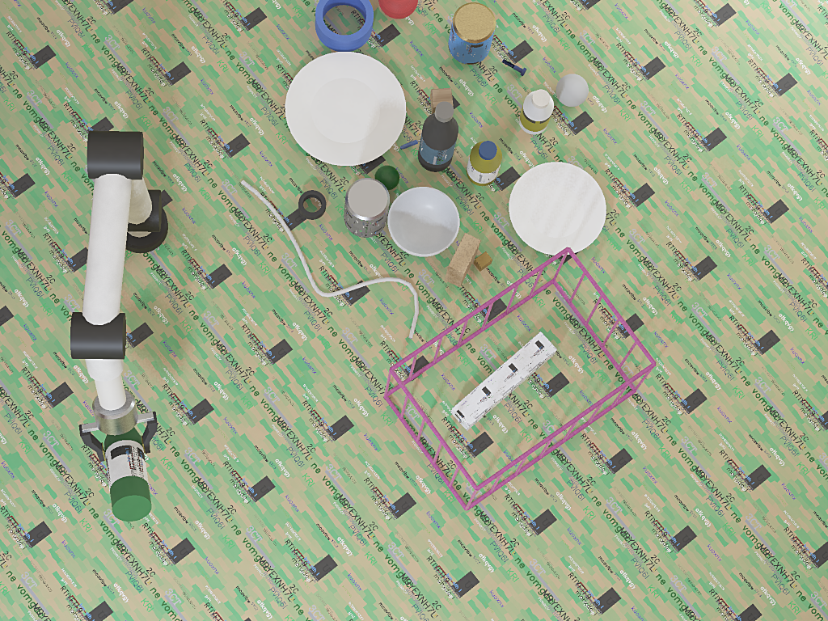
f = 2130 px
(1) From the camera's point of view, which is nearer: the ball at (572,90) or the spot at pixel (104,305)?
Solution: spot at pixel (104,305)
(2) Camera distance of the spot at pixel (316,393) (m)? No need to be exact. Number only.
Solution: 3.6
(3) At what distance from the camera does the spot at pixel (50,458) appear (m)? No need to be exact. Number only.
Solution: 3.5
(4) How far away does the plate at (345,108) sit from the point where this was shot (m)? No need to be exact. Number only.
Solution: 3.7
